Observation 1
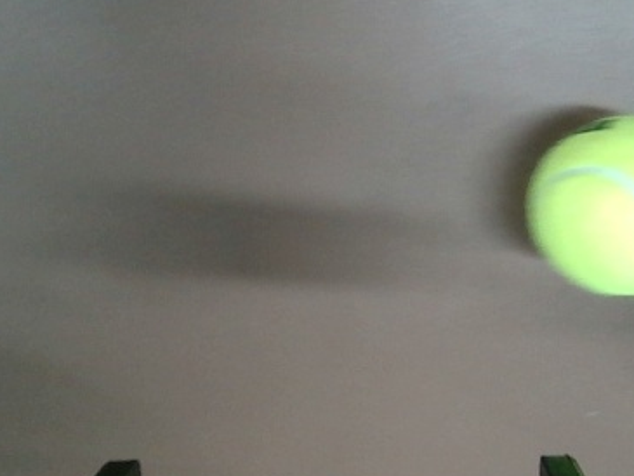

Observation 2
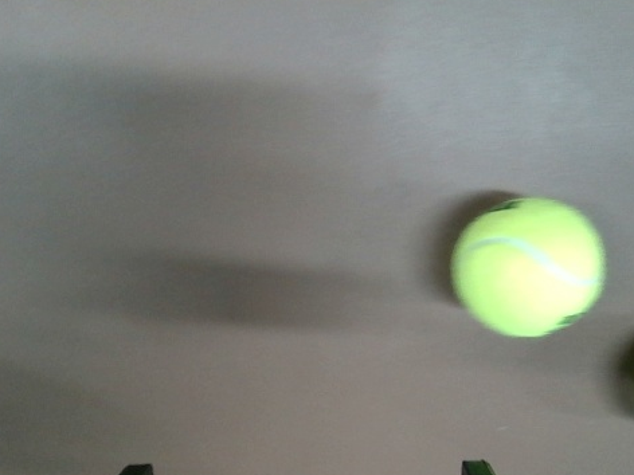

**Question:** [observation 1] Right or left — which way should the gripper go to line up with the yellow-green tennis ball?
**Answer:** right

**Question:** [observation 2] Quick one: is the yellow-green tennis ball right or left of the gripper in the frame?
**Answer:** right

